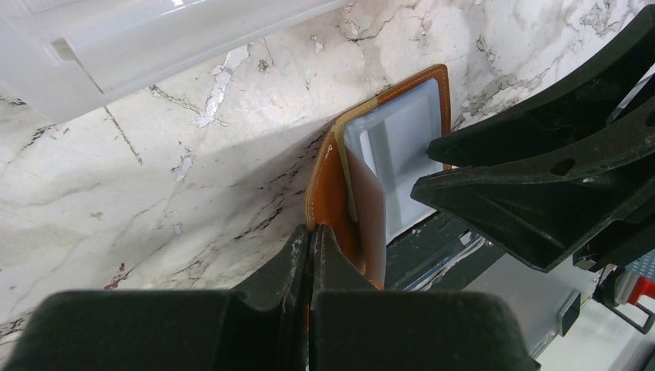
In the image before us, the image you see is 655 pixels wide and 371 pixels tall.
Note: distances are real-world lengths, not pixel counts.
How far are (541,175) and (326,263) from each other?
10.5 cm

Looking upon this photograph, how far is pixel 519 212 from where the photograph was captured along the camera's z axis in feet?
0.545

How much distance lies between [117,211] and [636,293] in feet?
5.399

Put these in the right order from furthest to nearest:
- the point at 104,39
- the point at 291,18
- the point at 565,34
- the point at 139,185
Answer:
the point at 565,34
the point at 139,185
the point at 291,18
the point at 104,39

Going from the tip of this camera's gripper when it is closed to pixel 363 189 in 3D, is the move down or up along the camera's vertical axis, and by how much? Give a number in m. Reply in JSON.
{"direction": "up", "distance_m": 0.019}

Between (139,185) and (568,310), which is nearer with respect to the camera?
(139,185)

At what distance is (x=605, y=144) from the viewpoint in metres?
0.124

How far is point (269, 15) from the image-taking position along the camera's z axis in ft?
0.366

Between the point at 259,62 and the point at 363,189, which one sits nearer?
the point at 259,62

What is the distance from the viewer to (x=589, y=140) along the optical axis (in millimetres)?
131

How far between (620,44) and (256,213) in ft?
0.614

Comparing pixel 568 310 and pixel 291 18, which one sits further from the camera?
pixel 568 310

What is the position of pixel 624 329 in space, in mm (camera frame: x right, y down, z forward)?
(2120, 1012, 2392)

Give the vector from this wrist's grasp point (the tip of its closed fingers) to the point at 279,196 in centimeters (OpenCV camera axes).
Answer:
(-2.1, -1.5, 3.4)

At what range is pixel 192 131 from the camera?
0.472 feet

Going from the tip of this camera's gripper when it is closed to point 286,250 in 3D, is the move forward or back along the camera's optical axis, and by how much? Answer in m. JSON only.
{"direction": "back", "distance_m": 0.042}

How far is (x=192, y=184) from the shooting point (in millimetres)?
153

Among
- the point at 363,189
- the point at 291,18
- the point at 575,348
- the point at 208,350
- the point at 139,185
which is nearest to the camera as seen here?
the point at 208,350

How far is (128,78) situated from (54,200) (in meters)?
0.065

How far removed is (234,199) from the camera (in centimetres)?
16.8

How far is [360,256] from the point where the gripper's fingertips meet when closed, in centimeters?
5.5

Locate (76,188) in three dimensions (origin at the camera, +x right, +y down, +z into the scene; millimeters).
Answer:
(-98, 0, 127)

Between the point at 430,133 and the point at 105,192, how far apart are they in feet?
0.602

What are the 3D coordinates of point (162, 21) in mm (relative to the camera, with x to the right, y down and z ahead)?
(-46, -46, 90)

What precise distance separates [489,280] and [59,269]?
1.356 ft

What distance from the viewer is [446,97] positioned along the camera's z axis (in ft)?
0.741

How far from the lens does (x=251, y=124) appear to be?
0.158 m
